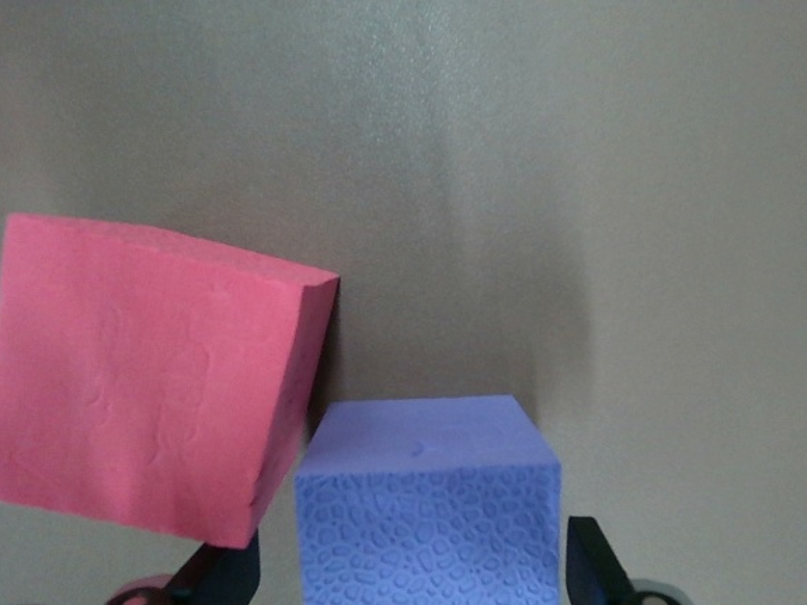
<question>If the robot collected items in top-down order as shown in the photo, which of the purple block at (x=428, y=499) or the pink block at (x=156, y=351) would be collected earlier?
A) the pink block
B) the purple block</question>
<answer>A) the pink block</answer>
<question>If the arm adds an item to the left end of the row formed by the pink block at (x=156, y=351) and the purple block at (x=428, y=499), which one does it go next to, the purple block at (x=428, y=499) or the pink block at (x=156, y=351)?
A) the pink block
B) the purple block</question>
<answer>A) the pink block</answer>
<question>Which direction, right or left, in the image should the pink block at (x=156, y=351) be carried to place it onto the purple block at (x=428, y=499)?
A) right
B) left</question>
<answer>A) right</answer>
